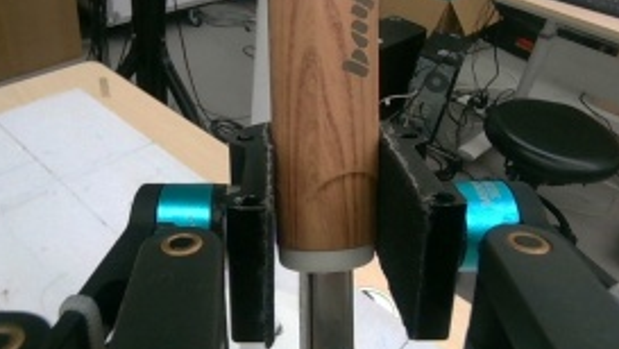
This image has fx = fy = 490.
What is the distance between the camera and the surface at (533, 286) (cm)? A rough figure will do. 6 cm
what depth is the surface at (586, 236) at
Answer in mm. 1692 mm
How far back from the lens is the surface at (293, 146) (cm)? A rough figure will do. 10 cm
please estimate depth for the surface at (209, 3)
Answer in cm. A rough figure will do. 284 cm
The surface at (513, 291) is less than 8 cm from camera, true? yes
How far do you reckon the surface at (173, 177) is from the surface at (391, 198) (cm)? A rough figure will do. 54 cm
